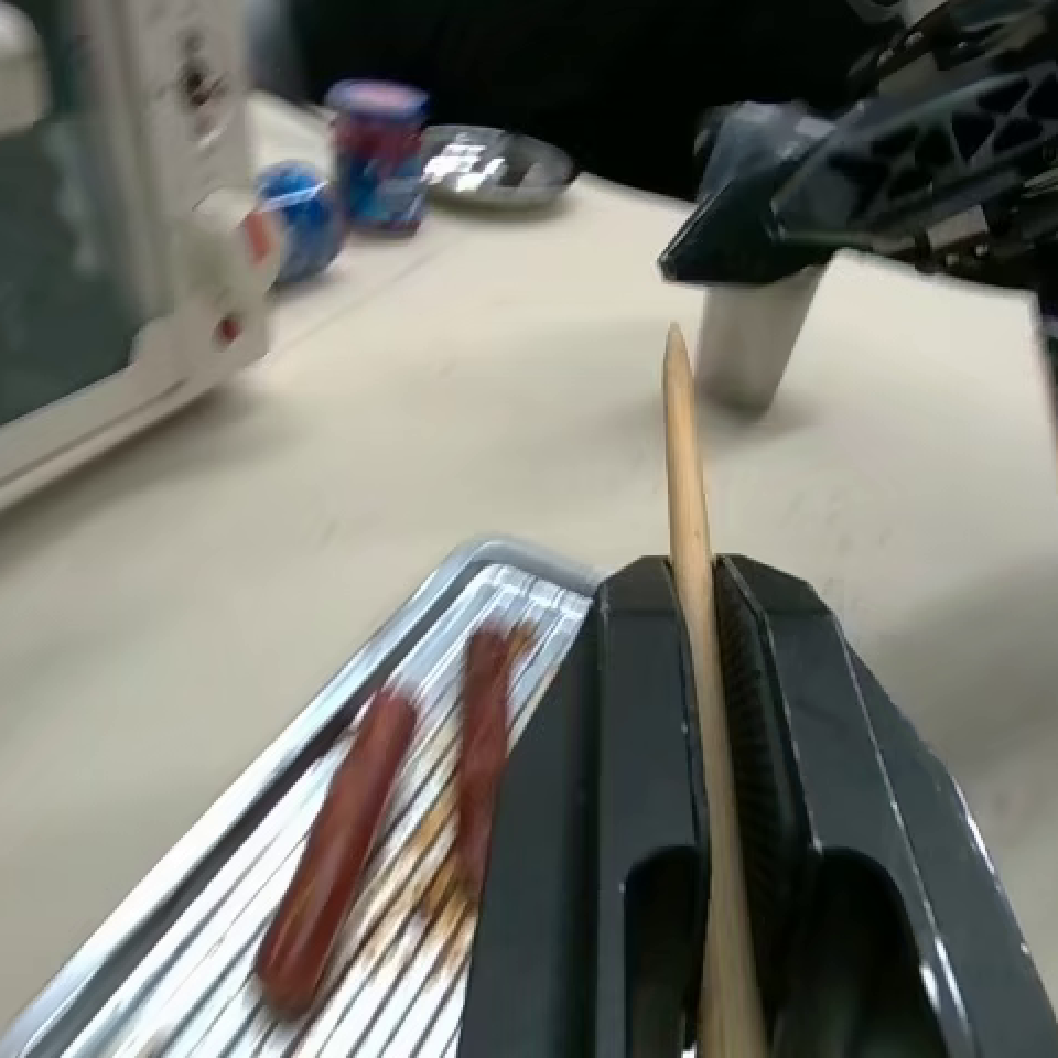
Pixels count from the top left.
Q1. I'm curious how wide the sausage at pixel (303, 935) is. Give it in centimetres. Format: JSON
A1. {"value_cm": 1.5}

